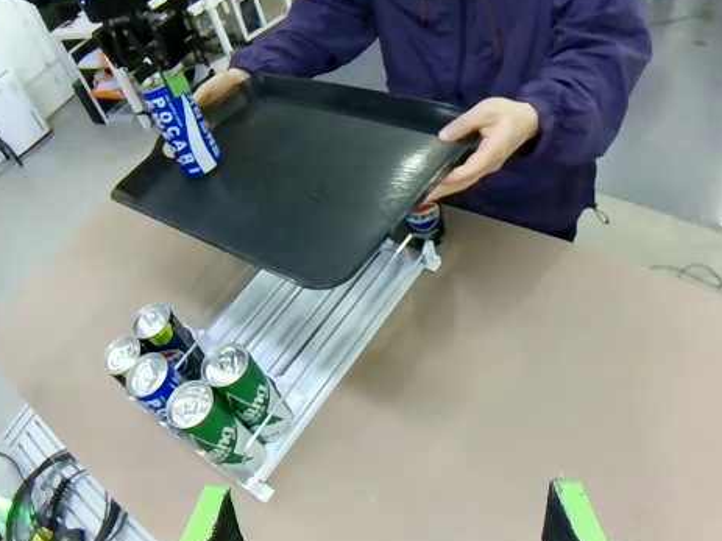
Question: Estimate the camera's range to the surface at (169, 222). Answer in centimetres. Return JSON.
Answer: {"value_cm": 64.8}

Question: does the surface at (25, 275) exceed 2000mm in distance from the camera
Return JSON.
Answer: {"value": true}

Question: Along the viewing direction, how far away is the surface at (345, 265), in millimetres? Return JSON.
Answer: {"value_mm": 515}

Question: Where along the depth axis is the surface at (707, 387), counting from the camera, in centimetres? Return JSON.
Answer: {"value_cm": 53.5}

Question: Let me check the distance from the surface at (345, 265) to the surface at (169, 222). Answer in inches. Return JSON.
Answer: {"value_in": 10.1}

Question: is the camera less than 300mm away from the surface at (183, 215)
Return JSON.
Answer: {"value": false}

